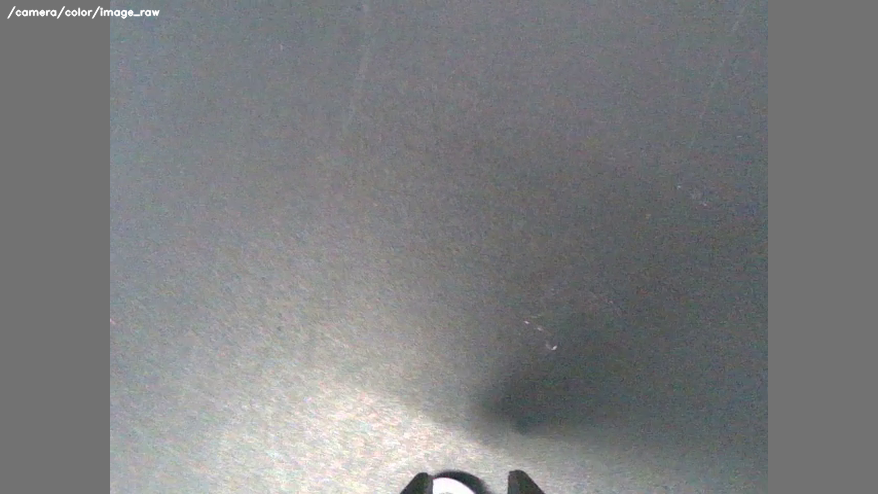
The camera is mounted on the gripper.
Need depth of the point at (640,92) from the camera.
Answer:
About 0.123 m
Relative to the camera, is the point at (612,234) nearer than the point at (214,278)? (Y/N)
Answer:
Y
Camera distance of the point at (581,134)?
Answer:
About 0.125 m
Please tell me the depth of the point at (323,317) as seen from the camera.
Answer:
About 0.137 m
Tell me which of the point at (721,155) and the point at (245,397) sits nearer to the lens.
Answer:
The point at (721,155)
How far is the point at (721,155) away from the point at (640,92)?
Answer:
About 0.028 m
